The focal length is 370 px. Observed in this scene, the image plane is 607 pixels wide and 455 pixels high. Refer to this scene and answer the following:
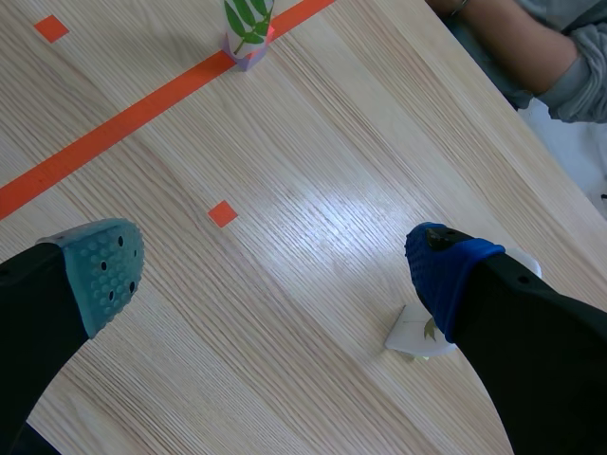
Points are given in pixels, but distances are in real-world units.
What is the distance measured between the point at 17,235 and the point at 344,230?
279 mm

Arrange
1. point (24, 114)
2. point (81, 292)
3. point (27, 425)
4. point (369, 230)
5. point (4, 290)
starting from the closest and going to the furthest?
point (4, 290) < point (81, 292) < point (27, 425) < point (24, 114) < point (369, 230)

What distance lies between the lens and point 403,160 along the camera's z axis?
0.424 m

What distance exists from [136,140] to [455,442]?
1.409 feet

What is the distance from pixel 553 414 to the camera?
0.070 meters

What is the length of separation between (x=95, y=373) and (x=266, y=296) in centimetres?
14.7

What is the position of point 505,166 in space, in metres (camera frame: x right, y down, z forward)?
(0.255, -0.077, 0.479)

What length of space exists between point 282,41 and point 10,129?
265 millimetres

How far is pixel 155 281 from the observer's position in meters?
0.310

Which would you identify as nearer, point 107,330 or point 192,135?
point 107,330

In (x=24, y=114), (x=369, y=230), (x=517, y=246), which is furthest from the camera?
(x=517, y=246)

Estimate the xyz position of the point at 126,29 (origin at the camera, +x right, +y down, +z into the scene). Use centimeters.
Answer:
(-17.0, -18.3, 34.2)

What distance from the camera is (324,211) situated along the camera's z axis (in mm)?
378

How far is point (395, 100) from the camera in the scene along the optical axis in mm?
437

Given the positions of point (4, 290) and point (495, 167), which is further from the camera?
point (495, 167)

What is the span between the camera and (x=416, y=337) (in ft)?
1.088

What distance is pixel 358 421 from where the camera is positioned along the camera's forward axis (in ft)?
1.138

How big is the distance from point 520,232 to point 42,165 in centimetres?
51.6

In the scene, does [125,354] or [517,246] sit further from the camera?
[517,246]

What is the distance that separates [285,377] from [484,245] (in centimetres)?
27.9

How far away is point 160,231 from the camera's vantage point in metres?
0.319

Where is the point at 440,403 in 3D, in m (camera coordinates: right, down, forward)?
(0.136, 0.185, 0.380)

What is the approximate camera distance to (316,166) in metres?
0.384
